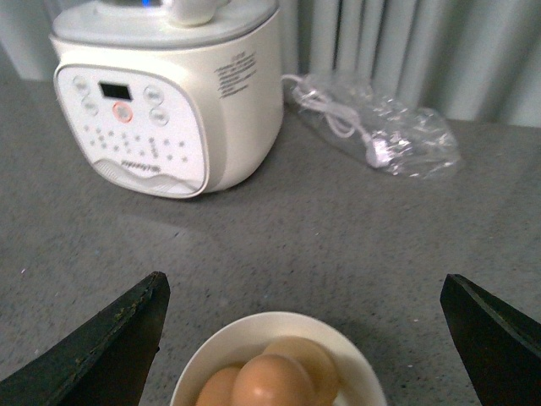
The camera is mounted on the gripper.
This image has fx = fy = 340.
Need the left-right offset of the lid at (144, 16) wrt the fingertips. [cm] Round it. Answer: Left 12 centimetres
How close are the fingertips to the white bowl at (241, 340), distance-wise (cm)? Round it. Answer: 14 centimetres
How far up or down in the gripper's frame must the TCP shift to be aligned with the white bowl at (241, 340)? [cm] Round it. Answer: Down 11 centimetres
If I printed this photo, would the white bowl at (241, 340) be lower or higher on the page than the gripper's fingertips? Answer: Lower
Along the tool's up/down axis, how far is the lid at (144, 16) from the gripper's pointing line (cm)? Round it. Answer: Up 7 centimetres
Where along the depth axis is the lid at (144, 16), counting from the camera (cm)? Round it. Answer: 29 centimetres
